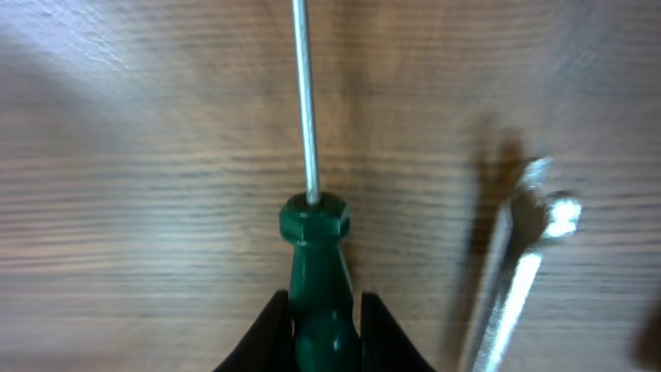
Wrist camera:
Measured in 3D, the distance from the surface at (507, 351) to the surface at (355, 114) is 101 mm.
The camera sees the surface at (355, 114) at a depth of 80 mm.
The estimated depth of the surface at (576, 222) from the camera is 91 mm.
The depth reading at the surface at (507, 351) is 116 mm.
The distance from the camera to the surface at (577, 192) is 88 mm.
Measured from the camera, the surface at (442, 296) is 106 mm away.
